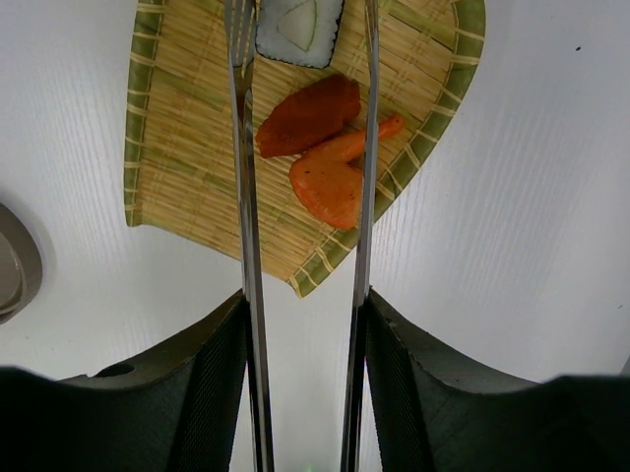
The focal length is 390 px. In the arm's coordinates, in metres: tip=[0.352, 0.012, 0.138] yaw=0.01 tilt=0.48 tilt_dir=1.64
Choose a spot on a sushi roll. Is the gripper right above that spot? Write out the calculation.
Sushi roll: at (296, 33)
Going straight down, the gripper lands at: (311, 218)
Error right in the picture ≈ -0.008 m
Error up in the picture ≈ 0.096 m
Picture right, in the arm's axes = (cos(yaw), sin(yaw)) = (cos(0.01), sin(0.01)) = (1.000, 0.010)
Picture up, in the arm's axes = (-sin(yaw), cos(yaw)) = (-0.010, 1.000)
Move = error right · picture right + error up · picture up = -0.008 · (1.000, 0.010) + 0.096 · (-0.010, 1.000) = (-0.009, 0.096) m
New position = tip + move = (0.352, 0.012) + (-0.009, 0.096) = (0.343, 0.108) m
Length of the move = √((-0.009)² + 0.096²) = 0.096 m
Lined up (within 0.02 m)? 0.096 ≥ 0.02, so no
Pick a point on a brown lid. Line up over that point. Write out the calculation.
Brown lid: at (21, 260)
Going straight down, the gripper lands at: (311, 218)
Error right in the picture ≈ -0.207 m
Error up in the picture ≈ -0.045 m
Picture right, in the arm's axes = (cos(yaw), sin(yaw)) = (cos(0.01), sin(0.01)) = (1.000, 0.010)
Picture up, in the arm's axes = (-sin(yaw), cos(yaw)) = (-0.010, 1.000)
Move = error right · picture right + error up · picture up = -0.207 · (1.000, 0.010) + (-0.045) · (-0.010, 1.000) = (-0.207, -0.047) m
New position = tip + move = (0.352, 0.012) + (-0.207, -0.047) = (0.145, -0.035) m
Length of the move = √((-0.207)² + (-0.047)²) = 0.212 m
Lined up before moving (within 0.02 m)? 0.212 ≥ 0.02, so no
